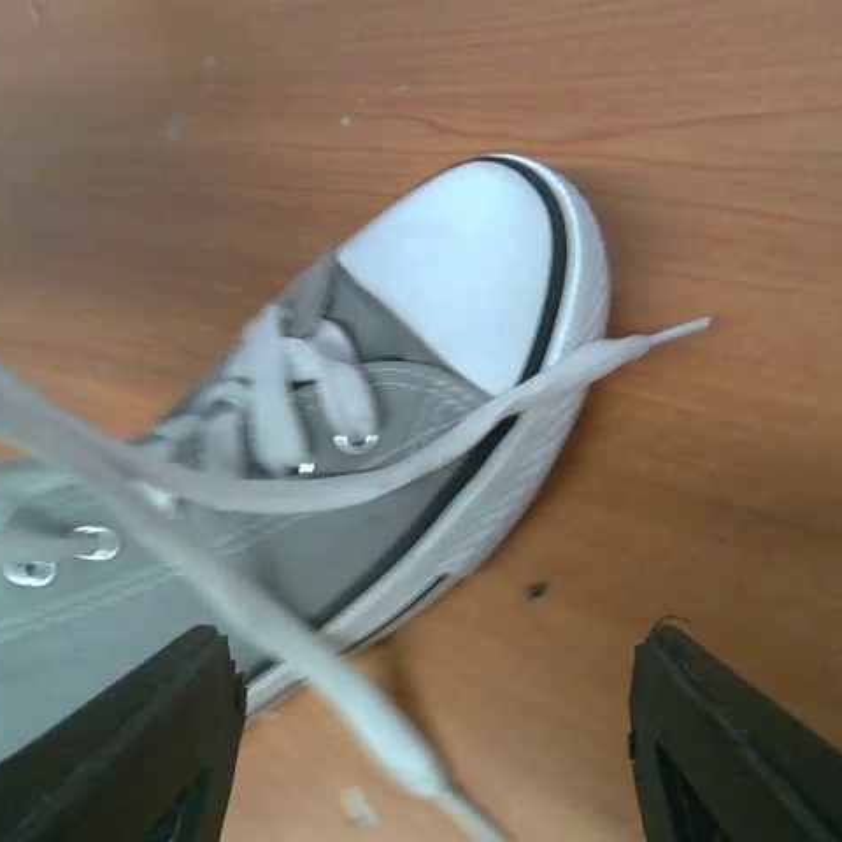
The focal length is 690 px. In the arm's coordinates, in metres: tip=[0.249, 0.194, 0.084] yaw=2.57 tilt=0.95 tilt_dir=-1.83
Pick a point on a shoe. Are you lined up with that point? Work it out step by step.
Shoe: at (383, 421)
Going straight down, the gripper lands at: (565, 693)
Offset right in the picture ≈ -0.027 m
Offset up in the picture ≈ 0.056 m
Picture right, in the arm's axes = (cos(yaw), sin(yaw)) = (cos(2.57), sin(2.57)) = (-0.841, 0.541)
Picture up, in the arm's axes = (-sin(yaw), cos(yaw)) = (-0.541, -0.841)
Move = offset right × picture right + offset up × picture up = -0.027 × (-0.841, 0.541) + 0.056 × (-0.541, -0.841) = (-0.008, -0.062) m
New position = tip + move = (0.249, 0.194) + (-0.008, -0.062) = (0.241, 0.132) m
Distance to move = √((-0.008)² + (-0.062)²) = 0.063 m
Lined up (within 0.02 m)? 0.063 ≥ 0.02, so no
